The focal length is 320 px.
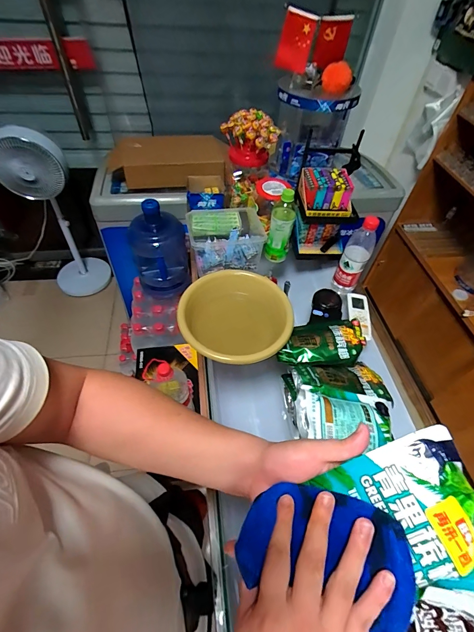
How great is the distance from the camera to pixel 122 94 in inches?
58.89

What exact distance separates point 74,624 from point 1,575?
0.250 ft

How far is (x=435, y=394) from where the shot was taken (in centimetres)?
148.5

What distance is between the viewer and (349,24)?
0.78 metres

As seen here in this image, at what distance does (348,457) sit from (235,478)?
0.12 meters

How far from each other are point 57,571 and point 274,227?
0.78m

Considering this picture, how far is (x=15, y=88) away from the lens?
1353 mm

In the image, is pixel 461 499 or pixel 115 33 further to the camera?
pixel 115 33

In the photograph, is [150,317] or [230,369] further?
[150,317]

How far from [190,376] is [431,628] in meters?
0.83

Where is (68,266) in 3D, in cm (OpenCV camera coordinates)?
(-106.9, -31.6, 200.3)

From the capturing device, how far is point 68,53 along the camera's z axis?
1266 mm

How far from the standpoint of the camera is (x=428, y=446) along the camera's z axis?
28.2cm

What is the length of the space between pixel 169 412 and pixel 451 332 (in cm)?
145.2

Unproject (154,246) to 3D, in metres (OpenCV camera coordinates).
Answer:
(-0.270, -0.230, 1.040)

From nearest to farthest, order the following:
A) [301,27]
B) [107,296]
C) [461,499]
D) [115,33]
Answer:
[461,499] → [301,27] → [115,33] → [107,296]

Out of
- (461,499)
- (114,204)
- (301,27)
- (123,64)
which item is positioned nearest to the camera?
(461,499)

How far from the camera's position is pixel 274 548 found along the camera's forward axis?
0.886 ft

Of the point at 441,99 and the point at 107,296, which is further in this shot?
the point at 107,296

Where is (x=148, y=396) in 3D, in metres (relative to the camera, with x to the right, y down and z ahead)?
(-0.111, 0.100, 0.393)

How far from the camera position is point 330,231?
3.171 ft

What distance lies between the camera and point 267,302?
77.3cm

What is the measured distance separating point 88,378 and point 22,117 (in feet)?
5.61
